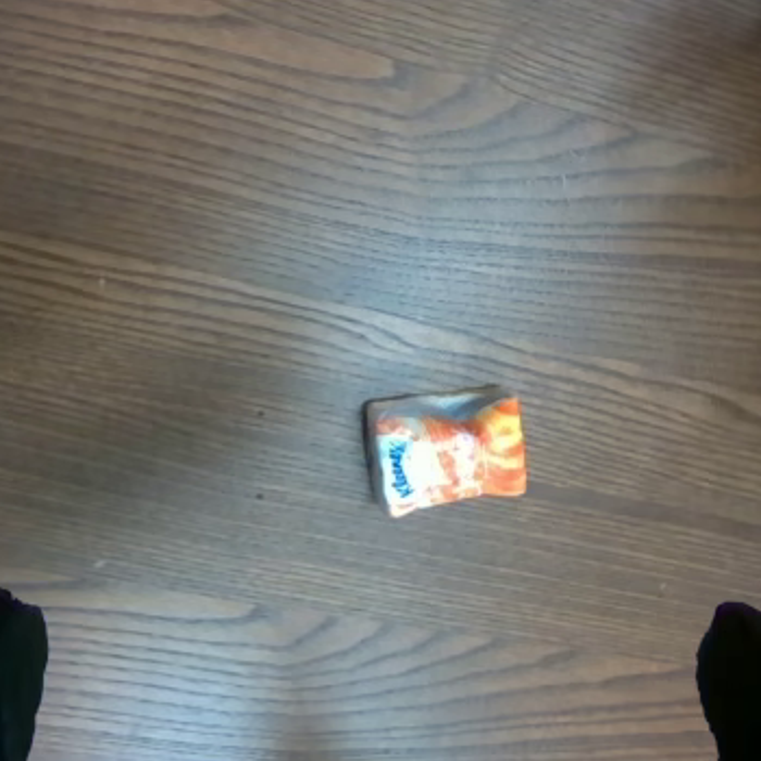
**Question:** How far left or right should I steer the arm to line up with the small orange packet in centimeters?
**Answer:** 3.8 to the right

**Question:** Estimate how much forward motion is left before the fingertips draw level with the small orange packet. In centimeters, please.
**Answer:** 22.4

